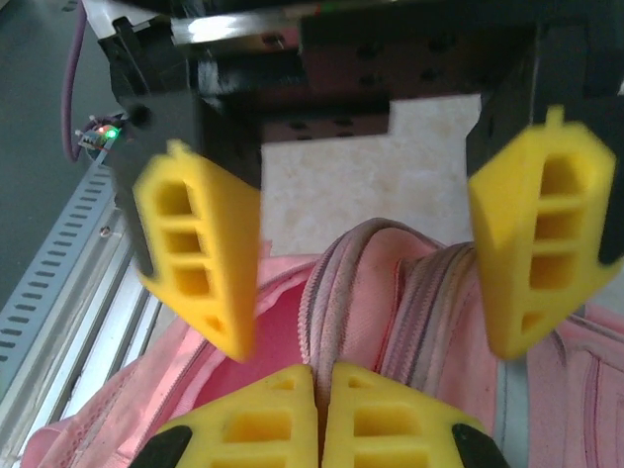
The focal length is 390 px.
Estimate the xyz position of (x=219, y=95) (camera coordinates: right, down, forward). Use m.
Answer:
(-0.028, -0.042, 0.117)

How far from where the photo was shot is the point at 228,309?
0.111 m

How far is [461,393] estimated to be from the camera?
113 millimetres

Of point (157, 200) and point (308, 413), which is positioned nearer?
point (308, 413)

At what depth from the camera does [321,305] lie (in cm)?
10.2

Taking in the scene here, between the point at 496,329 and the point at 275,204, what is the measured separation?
32.0 centimetres

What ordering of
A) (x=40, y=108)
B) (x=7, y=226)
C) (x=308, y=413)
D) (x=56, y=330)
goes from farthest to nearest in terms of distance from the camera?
(x=40, y=108), (x=7, y=226), (x=56, y=330), (x=308, y=413)

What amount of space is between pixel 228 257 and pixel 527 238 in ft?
0.258

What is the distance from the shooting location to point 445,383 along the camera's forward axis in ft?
0.352

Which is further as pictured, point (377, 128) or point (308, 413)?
point (377, 128)

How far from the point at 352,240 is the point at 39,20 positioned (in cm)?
69.1

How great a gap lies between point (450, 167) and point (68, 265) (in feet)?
1.354

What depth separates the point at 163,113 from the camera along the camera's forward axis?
10.1 centimetres

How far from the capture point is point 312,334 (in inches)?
3.79

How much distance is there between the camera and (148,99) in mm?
102

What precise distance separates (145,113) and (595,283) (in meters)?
0.122

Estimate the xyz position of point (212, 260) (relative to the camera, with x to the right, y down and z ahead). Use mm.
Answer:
(-27, 7, 107)

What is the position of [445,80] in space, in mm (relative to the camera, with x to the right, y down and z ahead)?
(37, -42, 107)

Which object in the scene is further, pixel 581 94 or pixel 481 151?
pixel 481 151

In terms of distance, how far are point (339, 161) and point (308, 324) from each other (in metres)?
0.366

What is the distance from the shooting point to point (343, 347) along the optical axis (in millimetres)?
97

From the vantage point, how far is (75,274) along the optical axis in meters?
0.353

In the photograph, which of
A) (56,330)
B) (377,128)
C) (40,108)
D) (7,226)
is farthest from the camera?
(40,108)
